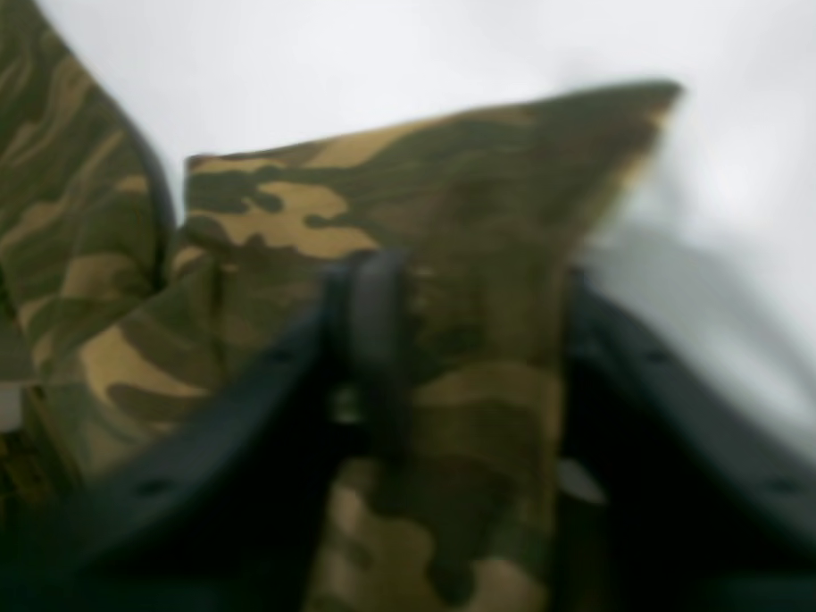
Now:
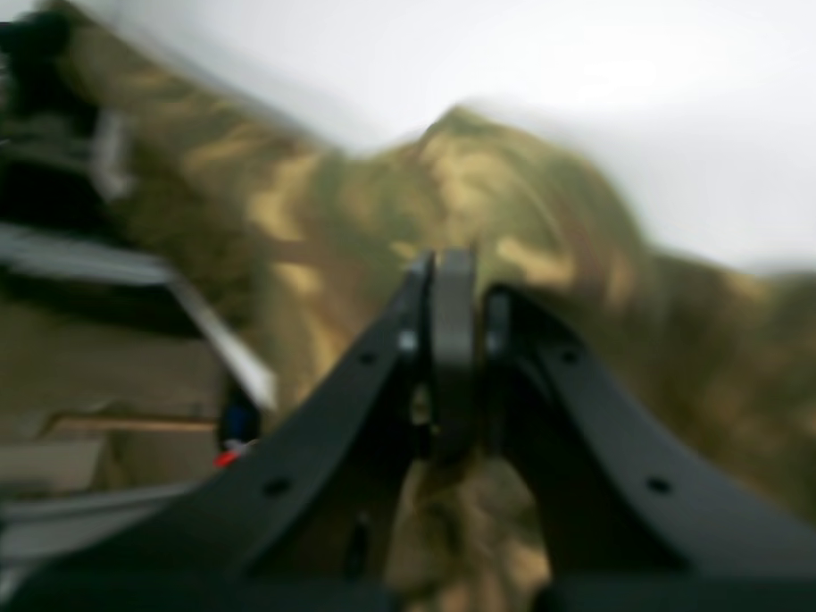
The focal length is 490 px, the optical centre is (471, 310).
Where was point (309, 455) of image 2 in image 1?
on the gripper
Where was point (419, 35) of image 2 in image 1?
out of view
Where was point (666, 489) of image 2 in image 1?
on the gripper
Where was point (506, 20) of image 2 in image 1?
out of view
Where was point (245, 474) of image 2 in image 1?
on the gripper
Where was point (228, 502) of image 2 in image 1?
on the gripper
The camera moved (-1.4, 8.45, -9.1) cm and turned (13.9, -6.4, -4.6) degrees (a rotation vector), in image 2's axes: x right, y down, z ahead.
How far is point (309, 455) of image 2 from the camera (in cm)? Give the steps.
In image 1: it moves with the camera, so can't triangulate
Depth ≈ 6.3 cm
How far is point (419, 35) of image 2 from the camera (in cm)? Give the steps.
In image 1: out of view, so can't triangulate
Depth ≈ 27.9 cm
